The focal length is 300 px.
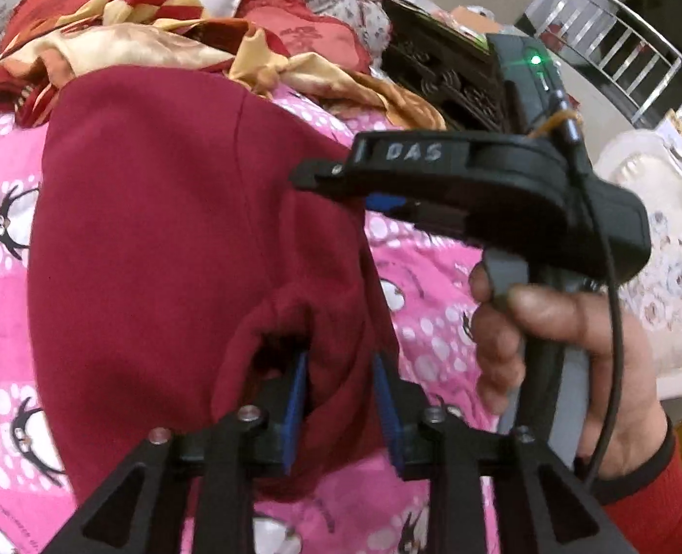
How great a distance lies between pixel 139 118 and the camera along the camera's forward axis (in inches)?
4.43

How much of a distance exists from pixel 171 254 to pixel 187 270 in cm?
1.0

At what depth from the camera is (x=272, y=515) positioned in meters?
0.124

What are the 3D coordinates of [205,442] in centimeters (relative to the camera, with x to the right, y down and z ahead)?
(-3.9, 4.8, 7.1)

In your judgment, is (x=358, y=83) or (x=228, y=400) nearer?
(x=228, y=400)

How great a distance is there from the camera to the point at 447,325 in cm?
27.1

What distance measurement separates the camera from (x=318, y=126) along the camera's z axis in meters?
0.274

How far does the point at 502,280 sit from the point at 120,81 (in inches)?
8.70

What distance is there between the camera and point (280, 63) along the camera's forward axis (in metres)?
0.283

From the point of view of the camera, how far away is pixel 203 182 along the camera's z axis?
4.99 inches

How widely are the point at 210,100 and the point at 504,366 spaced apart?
0.198 m

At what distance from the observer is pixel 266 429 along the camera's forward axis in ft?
0.251

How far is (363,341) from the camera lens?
138mm

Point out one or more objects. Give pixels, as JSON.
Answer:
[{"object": "red sleeve", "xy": [652, 503]}]

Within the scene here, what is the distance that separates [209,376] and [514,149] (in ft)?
0.449

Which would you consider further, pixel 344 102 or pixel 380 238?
pixel 344 102

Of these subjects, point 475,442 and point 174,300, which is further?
point 174,300

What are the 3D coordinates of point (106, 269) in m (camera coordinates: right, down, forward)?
(-0.095, -0.003, 0.094)
